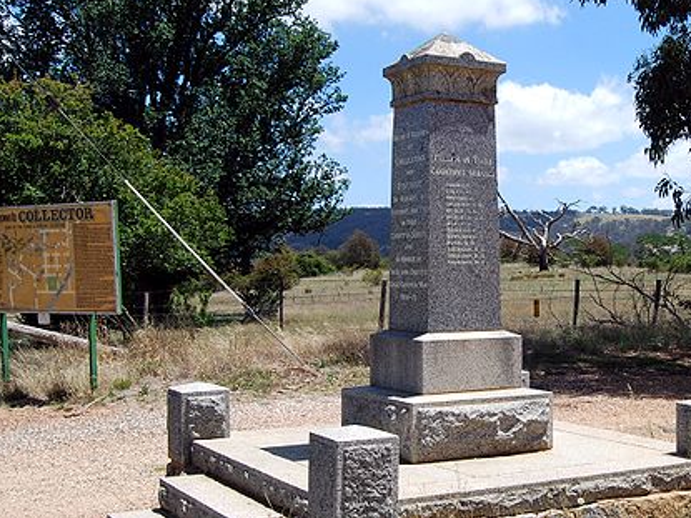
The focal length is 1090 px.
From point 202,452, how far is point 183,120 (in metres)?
23.0

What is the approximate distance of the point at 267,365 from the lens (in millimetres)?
16251

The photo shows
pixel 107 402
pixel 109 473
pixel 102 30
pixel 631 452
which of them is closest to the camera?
pixel 631 452

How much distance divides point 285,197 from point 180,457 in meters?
22.6

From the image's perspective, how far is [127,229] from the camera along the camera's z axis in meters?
21.2

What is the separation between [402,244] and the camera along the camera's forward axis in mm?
7675

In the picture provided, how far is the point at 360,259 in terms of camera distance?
64.5 m

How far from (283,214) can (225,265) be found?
2.22 metres

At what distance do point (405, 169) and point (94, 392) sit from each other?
8.40 metres

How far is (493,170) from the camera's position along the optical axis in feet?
24.8

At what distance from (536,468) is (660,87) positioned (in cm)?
1426

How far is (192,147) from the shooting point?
93.1ft

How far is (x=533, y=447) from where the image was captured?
24.3 ft

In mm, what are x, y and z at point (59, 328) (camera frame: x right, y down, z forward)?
(-4982, 1221, 19746)

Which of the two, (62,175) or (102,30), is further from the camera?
(102,30)

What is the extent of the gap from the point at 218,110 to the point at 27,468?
1935cm

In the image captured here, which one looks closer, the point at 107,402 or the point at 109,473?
the point at 109,473

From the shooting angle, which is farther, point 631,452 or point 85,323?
point 85,323

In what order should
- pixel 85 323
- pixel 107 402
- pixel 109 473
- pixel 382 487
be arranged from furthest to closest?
pixel 85 323 > pixel 107 402 > pixel 109 473 > pixel 382 487

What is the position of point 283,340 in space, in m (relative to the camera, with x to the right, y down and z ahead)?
(-1.00, 1.35, 18.24)

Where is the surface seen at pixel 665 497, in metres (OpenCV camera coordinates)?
(1.99, 1.49, 6.65)

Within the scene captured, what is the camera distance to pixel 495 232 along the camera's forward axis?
7590 millimetres

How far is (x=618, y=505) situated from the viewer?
6462 millimetres
